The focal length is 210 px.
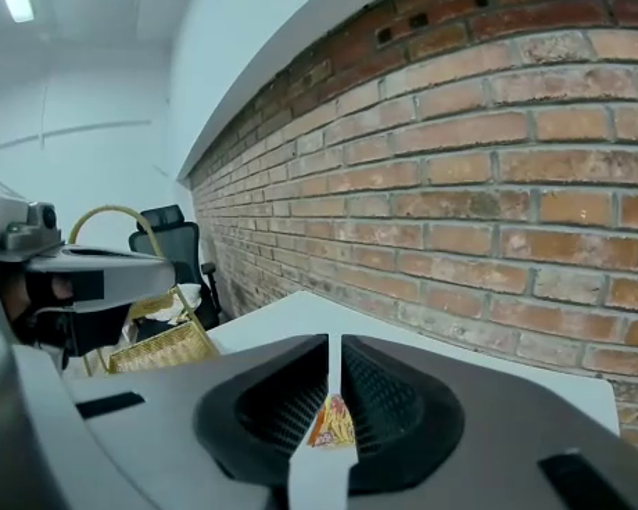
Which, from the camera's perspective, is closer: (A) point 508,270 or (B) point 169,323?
(A) point 508,270

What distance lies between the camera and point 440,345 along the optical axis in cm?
37.1

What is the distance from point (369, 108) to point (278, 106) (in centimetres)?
36.8

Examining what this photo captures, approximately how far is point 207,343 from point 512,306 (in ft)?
1.859

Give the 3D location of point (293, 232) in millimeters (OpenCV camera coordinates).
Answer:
(-85, -74, 680)

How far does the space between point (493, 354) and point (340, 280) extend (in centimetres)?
39.1

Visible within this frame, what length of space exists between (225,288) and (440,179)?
1736 millimetres

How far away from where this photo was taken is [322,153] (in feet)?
1.618

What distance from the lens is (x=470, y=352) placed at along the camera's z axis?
33.2cm

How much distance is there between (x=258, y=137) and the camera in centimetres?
70.8

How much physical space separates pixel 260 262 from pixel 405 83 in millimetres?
866

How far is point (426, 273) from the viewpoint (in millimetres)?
374

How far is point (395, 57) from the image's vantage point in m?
0.280

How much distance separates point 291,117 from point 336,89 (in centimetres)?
18.7

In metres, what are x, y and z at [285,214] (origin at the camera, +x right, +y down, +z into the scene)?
(-0.115, -0.136, 0.691)

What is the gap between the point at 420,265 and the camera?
1.245 ft

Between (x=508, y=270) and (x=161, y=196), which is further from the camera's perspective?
(x=161, y=196)

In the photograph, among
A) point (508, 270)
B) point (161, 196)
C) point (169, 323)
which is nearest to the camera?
point (508, 270)

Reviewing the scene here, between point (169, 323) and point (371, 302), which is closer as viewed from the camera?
point (371, 302)

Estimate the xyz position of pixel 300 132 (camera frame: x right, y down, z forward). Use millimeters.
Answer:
(-57, -344, 531)

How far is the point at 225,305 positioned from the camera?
1875mm

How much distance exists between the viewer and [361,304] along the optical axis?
20.85 inches

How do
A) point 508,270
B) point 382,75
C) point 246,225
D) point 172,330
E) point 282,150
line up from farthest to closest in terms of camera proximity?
point 246,225 → point 282,150 → point 172,330 → point 382,75 → point 508,270
